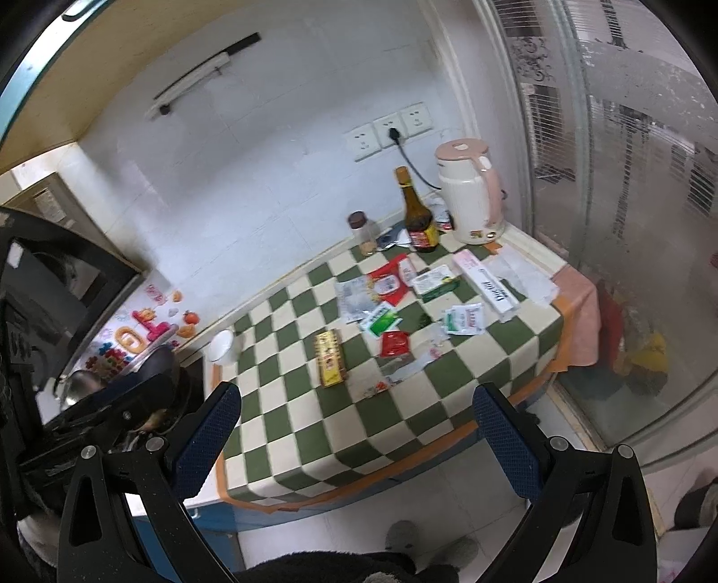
**Question:** Kindly provide the distance between the checkered counter at pixel [404, 421] and the white bowl at pixel [222, 346]. Answer in a sentence.
**Answer:** The distance separating the checkered counter at pixel [404, 421] and the white bowl at pixel [222, 346] is roughly 23.3 in.

**Question:** If I'm looking through this camera, how far away is the point at [292, 127]? Answer in a sentence.
**Answer:** From the lens, the point at [292, 127] is about 23.1 in away.

**Question:** The yellow packet at pixel [331, 358] is how far from the kettle at pixel [471, 197]? Answer in a sentence.
**Answer:** From the kettle at pixel [471, 197] to the yellow packet at pixel [331, 358] it is 19.3 in.

**Question:** Along the viewing direction, how far away is the kettle at pixel [471, 197]? Answer in a sentence.
**Answer:** The camera sees the kettle at pixel [471, 197] at a depth of 22.3 in.

**Question:** I'm wondering how far the point at [518, 124] is from the point at [379, 156]. Answer in a sentence.
**Answer:** The segment joining the point at [379, 156] and the point at [518, 124] has a length of 16.0 in.

**Question:** Which is further into the scene, the yellow packet at pixel [331, 358] or the white bowl at pixel [222, 346]? Answer in a sentence.
**Answer:** Ranking the yellow packet at pixel [331, 358] and the white bowl at pixel [222, 346] by depth, the farther comes out as the white bowl.

**Question:** What's the camera depth reading for the checkered counter at pixel [404, 421]? Answer in a sentence.
**Answer:** Seen from the camera, the checkered counter at pixel [404, 421] lies at a depth of 18.8 in.

**Question:** How far back from the lens is the point at [170, 341]? Tell me briefly.
**Answer:** The point at [170, 341] is at a depth of 32.0 in.

